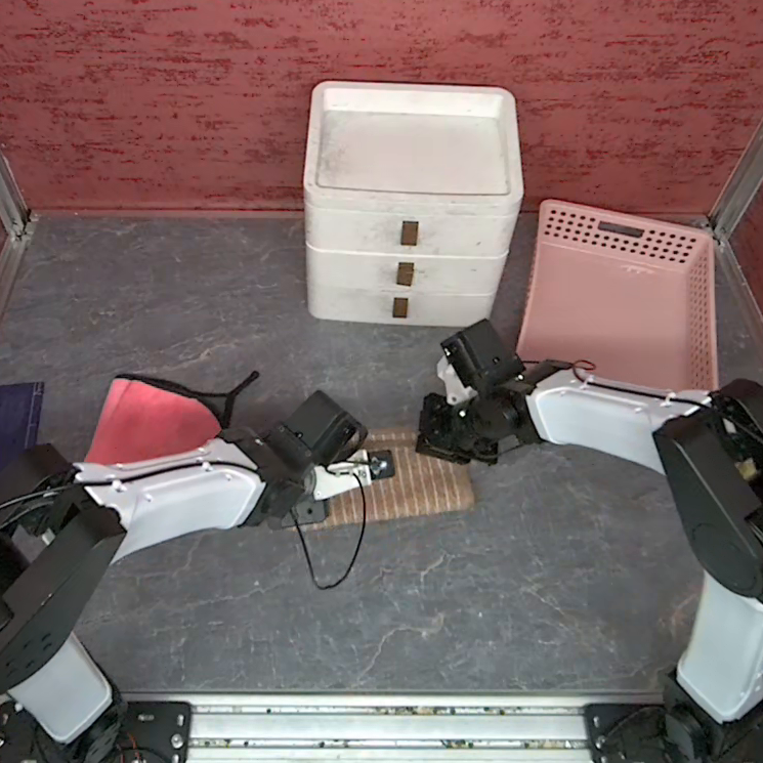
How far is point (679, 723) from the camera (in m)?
0.663
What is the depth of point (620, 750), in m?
0.746
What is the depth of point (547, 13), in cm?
98.4
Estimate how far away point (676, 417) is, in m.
0.549
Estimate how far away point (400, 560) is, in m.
0.879
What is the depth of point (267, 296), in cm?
113.0
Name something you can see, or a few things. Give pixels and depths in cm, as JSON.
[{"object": "white three-drawer storage box", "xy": [414, 194], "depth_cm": 91.6}]
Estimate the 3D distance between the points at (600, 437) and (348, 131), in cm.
55.8
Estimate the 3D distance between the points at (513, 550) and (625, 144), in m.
0.649
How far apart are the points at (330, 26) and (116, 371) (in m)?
0.559
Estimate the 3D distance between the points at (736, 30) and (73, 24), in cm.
89.9
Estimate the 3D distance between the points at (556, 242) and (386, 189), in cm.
38.2
